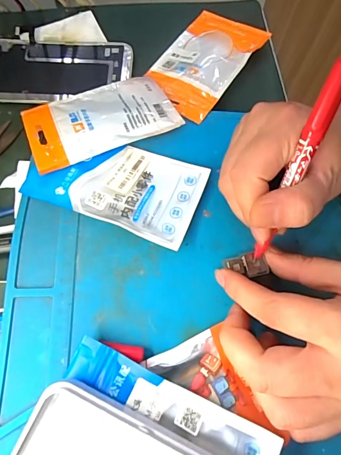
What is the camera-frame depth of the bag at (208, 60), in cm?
32.4
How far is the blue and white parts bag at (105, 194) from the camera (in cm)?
26.1
